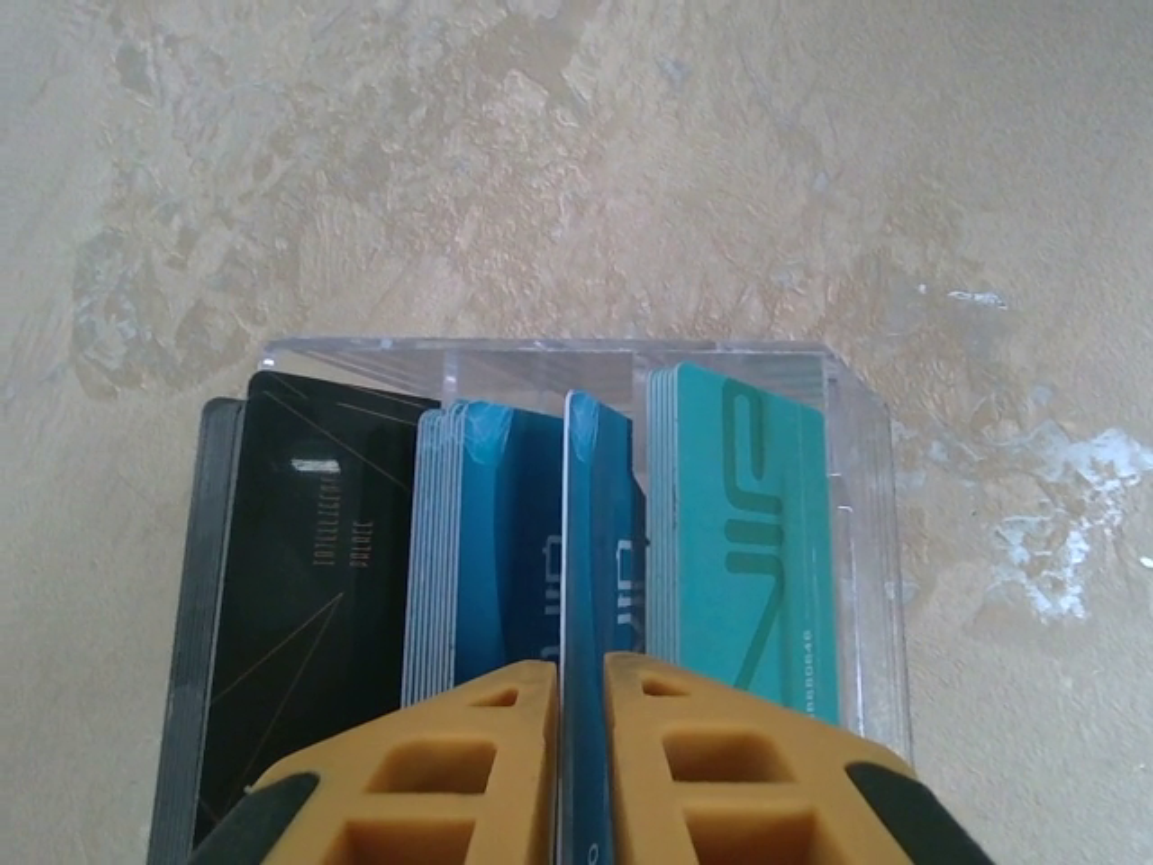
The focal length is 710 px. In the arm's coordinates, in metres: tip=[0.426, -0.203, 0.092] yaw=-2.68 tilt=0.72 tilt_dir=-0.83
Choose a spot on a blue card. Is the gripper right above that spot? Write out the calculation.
Blue card: at (609, 523)
Going straight down, the gripper lands at: (578, 682)
Offset right in the image ≈ 0.003 m
Offset up in the image ≈ 0.022 m
Image right, in the arm's axes = (cos(yaw), sin(yaw)) = (cos(-2.68), sin(-2.68)) = (-0.895, -0.445)
Image up, in the arm's axes = (-sin(yaw), cos(yaw)) = (0.445, -0.895)
Move = offset right × image right + offset up × image up = 0.003 × (-0.895, -0.445) + 0.022 × (0.445, -0.895) = (0.007, -0.021) m
Target = tip + move = (0.426, -0.203) + (0.007, -0.021) = (0.433, -0.224) m
Length of the move = √(0.007² + (-0.021)²) = 0.022 m
Lined up (within 0.02 m)? 0.022 ≥ 0.02, so no
